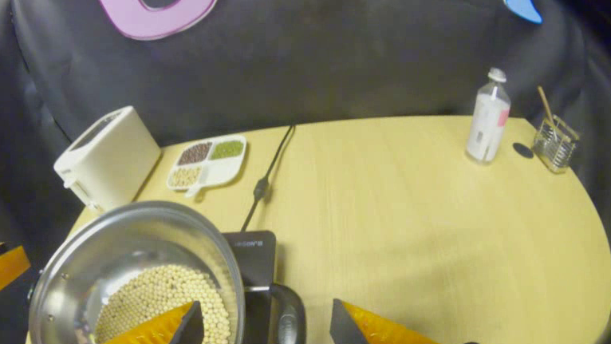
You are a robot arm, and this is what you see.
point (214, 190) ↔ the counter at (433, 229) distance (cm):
36.6
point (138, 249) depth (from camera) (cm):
23.0
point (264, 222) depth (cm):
36.7
